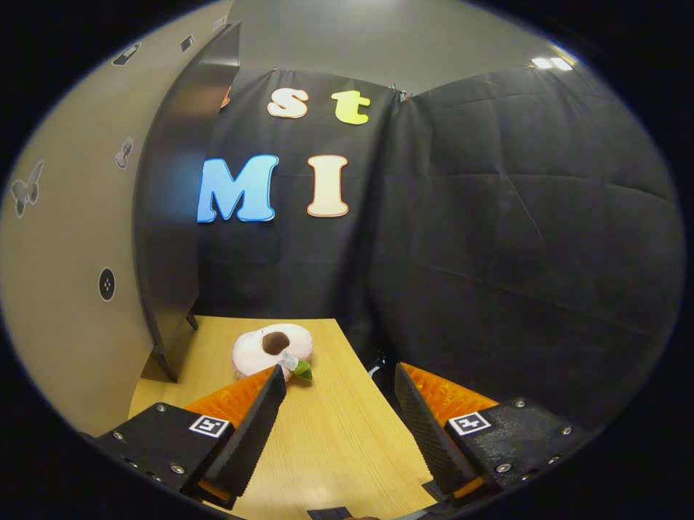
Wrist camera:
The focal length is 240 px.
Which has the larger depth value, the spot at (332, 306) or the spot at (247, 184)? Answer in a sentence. As for the spot at (332, 306) and the spot at (247, 184), the farther away is the spot at (332, 306).
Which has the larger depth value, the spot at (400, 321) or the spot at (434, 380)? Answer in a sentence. As for the spot at (400, 321) and the spot at (434, 380), the farther away is the spot at (400, 321).
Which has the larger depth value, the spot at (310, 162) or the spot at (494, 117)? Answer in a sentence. As for the spot at (310, 162) and the spot at (494, 117), the farther away is the spot at (310, 162).
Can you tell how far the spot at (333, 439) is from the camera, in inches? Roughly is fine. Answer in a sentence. The distance between the lens and the spot at (333, 439) is 11 inches.
